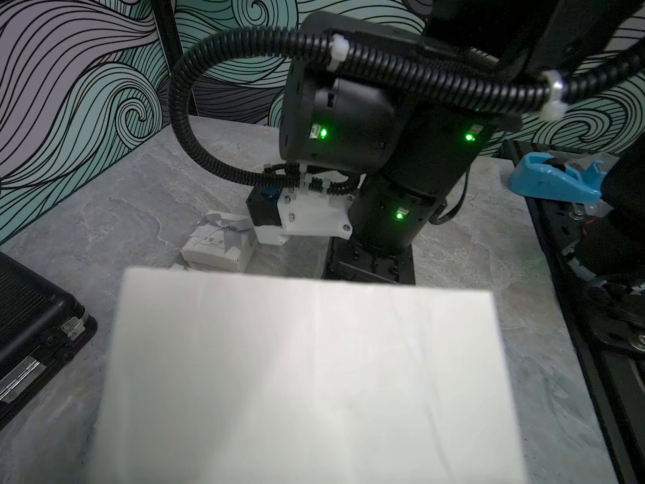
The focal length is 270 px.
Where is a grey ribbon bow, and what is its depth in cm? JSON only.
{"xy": [236, 229], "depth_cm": 33.3}
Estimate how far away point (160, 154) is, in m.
0.541
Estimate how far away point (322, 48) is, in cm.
11.9
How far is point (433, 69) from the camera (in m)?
0.124
